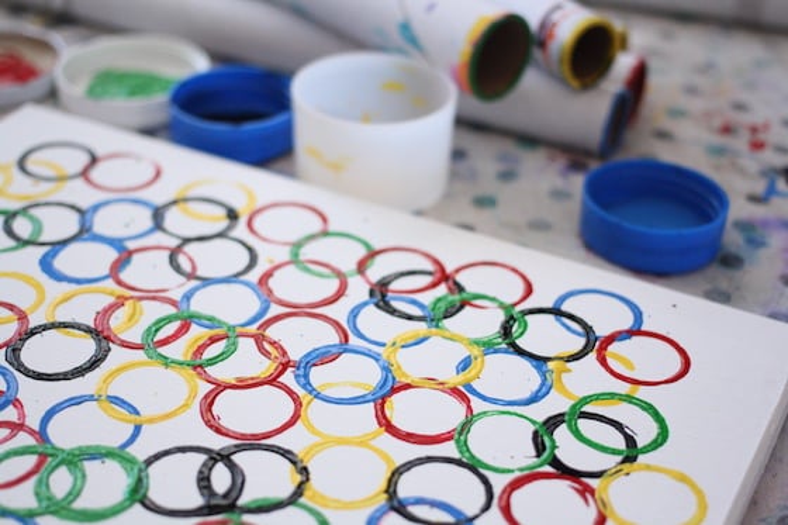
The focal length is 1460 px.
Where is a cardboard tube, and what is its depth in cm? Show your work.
Pixel: (556, 113)
Endpoints: (459, 104), (628, 120)
Span in the image = √((628 − 459)² + (120 − 104)²) = 170 px
Physical span ≈ 9.2 cm
Distance = focal length × physical span ÷ span in the image = 1460 × 9.2 ÷ 170 = 79.0 cm
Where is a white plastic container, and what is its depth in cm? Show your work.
Pixel: (375, 127)
Endpoints: (291, 87), (449, 163)
Span in the image = √((449 − 291)² + (163 − 87)²) = 175 px
Physical span ≈ 9.0 cm
Distance = focal length × physical span ÷ span in the image = 1460 × 9.0 ÷ 175 = 75.1 cm
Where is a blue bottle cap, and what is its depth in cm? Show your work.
Pixel: (653, 216)
Endpoints: (583, 204), (723, 228)
Span in the image = √((723 − 583)² + (228 − 204)²) = 142 px
Physical span ≈ 7.2 cm
Distance = focal length × physical span ÷ span in the image = 1460 × 7.2 ÷ 142 = 74.0 cm
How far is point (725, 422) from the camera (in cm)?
60.7
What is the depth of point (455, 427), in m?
0.60
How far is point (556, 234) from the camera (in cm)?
74.4
